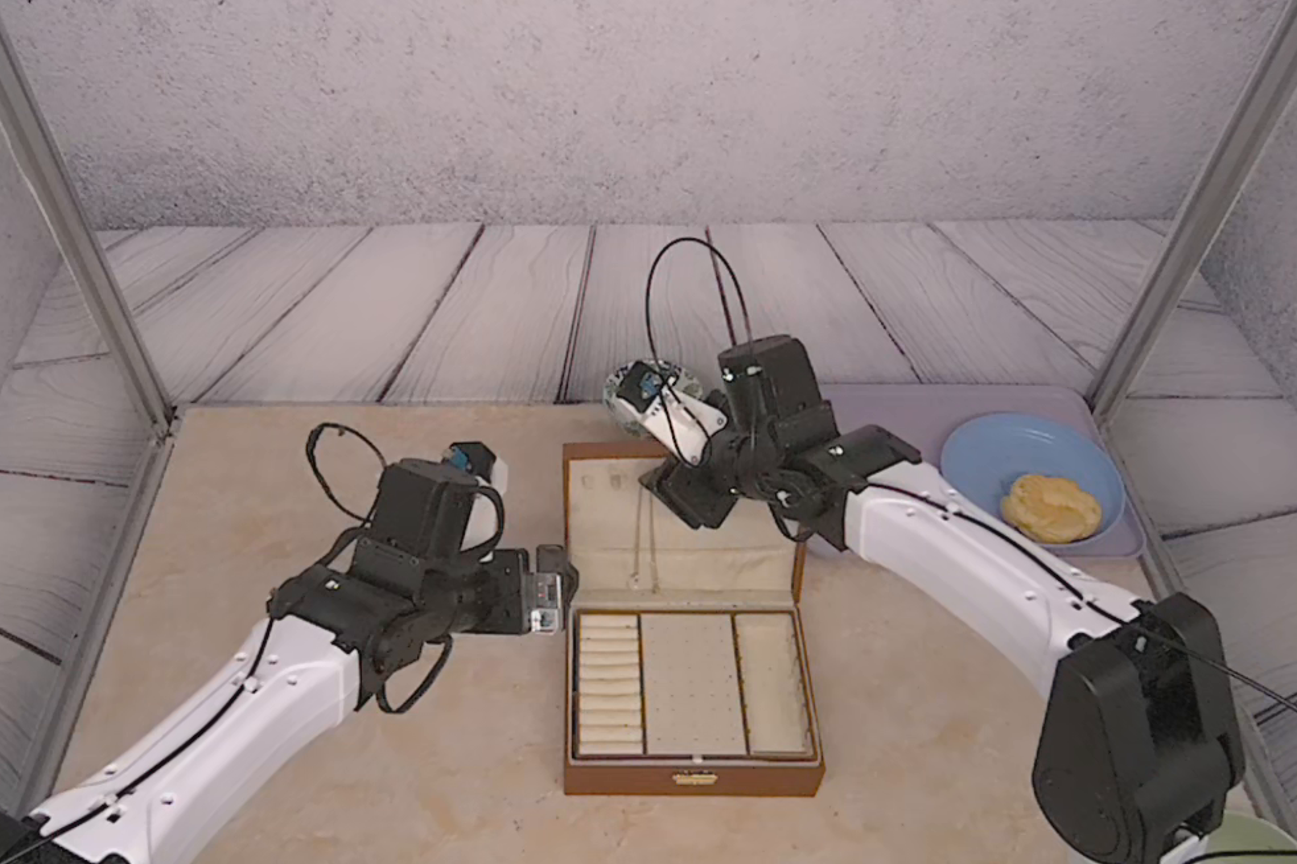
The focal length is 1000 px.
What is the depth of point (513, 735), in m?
0.95
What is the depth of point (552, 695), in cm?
98.0
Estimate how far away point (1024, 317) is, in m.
1.17
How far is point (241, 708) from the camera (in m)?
0.52
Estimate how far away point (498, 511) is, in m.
0.68
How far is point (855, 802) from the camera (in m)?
0.91
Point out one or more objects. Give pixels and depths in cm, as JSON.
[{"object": "yellow pastry bun", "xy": [1045, 507], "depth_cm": 108.3}]
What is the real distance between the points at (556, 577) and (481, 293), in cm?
49.6
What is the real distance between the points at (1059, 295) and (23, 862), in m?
1.14
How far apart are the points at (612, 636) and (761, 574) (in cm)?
15.9
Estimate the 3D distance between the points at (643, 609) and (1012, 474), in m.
0.46
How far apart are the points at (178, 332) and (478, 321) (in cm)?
35.6
